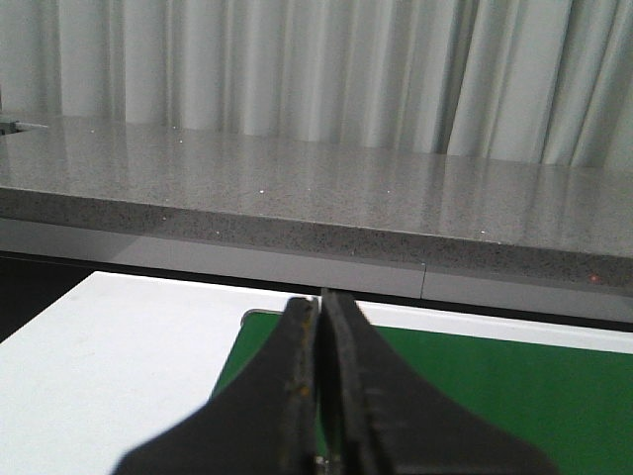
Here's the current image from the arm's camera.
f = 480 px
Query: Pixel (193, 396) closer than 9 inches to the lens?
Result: No.
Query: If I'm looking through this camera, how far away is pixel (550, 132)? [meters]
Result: 1.126 meters.
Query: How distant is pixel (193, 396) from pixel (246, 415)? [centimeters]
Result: 37.5 centimeters.
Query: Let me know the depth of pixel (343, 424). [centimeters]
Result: 7.5 centimeters.
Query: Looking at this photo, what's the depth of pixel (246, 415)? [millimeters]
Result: 67 millimeters.
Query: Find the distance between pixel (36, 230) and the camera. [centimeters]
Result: 62.4 centimeters.
